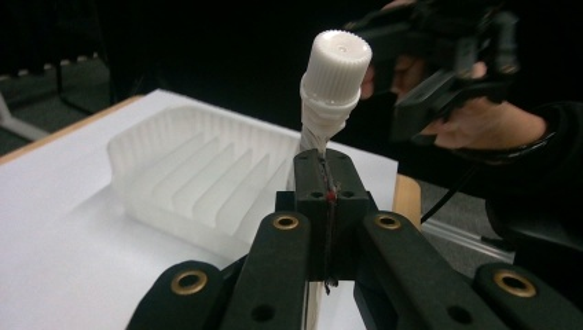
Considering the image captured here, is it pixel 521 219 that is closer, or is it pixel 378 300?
pixel 378 300

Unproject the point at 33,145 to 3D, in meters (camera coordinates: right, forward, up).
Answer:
(-0.379, 0.434, 0.030)

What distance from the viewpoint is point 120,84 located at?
1.489 meters

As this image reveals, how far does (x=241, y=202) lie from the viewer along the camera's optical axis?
30.9 centimetres

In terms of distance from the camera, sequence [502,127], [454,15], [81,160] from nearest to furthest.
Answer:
1. [454,15]
2. [502,127]
3. [81,160]

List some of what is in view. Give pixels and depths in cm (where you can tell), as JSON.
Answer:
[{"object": "white cap", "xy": [336, 65]}, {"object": "ribbed tray", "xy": [200, 172], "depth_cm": 33.4}]

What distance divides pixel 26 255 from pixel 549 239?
0.541 meters

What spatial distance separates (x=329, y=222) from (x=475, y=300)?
0.119 ft

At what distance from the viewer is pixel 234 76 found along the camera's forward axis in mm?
1270

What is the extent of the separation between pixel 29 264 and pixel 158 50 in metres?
1.296

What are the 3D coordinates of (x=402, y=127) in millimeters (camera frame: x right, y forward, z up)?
(57, 153, 20)

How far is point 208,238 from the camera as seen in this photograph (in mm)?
305

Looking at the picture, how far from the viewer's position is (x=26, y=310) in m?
0.256

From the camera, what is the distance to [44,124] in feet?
5.184

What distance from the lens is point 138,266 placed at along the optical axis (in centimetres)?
30.3

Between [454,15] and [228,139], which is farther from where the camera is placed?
[228,139]

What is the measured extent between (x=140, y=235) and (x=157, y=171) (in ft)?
0.248

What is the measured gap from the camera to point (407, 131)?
0.154 metres
